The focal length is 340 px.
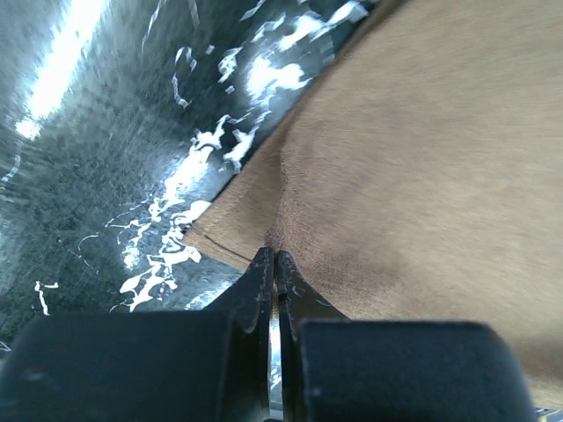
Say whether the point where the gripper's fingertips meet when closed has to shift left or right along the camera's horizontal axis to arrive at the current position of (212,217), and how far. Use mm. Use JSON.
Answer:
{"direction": "left", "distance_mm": 36}

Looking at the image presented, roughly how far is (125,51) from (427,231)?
0.637 feet

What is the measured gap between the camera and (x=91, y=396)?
0.03 metres

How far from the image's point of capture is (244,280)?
10.4 centimetres

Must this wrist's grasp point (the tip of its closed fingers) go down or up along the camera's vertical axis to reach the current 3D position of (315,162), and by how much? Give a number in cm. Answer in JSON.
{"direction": "up", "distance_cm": 4.6}

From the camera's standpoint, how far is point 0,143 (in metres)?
0.14

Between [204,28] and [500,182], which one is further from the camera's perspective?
[500,182]

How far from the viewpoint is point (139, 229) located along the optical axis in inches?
7.02

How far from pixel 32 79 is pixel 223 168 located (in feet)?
0.27

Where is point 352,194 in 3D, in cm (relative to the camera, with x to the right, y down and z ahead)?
(3.9, -1.1, 19.5)

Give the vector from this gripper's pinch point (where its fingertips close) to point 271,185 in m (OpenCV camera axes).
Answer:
(-0.004, -0.034, 0.031)

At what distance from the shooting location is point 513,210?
22.6 cm

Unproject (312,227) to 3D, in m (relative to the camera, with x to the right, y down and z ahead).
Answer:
(0.017, 0.008, 0.200)

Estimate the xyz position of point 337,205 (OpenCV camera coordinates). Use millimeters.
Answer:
(31, -5, 197)

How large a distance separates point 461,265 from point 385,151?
0.387ft

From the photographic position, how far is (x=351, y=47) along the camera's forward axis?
14.8cm

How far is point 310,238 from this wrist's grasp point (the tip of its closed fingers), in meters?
0.06

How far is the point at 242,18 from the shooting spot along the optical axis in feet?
0.44

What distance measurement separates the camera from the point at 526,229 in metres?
0.24

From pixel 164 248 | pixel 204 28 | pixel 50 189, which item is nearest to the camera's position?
pixel 204 28

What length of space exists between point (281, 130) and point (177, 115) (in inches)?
1.87

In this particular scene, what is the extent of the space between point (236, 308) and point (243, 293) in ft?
0.04

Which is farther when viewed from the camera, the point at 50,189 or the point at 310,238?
the point at 310,238

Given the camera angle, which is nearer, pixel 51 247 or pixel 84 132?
pixel 84 132

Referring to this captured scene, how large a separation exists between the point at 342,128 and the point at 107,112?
0.11 meters

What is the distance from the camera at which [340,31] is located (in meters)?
0.14

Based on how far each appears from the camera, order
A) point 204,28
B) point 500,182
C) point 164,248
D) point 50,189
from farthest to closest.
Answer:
point 500,182, point 164,248, point 50,189, point 204,28
